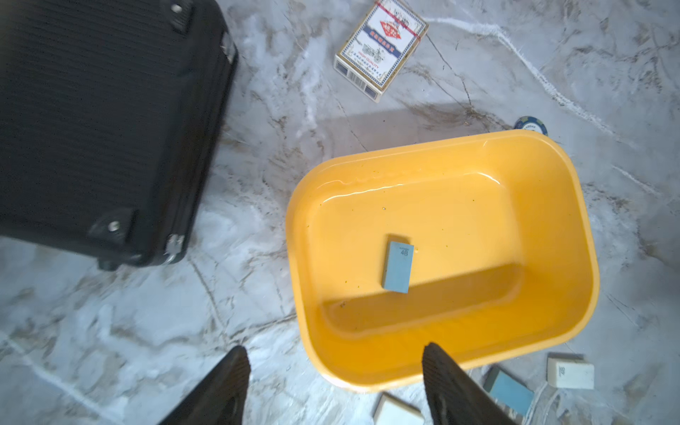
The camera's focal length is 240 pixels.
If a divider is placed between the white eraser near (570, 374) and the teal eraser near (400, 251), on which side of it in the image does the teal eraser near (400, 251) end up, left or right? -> Left
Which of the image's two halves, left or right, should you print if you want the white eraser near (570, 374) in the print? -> Right
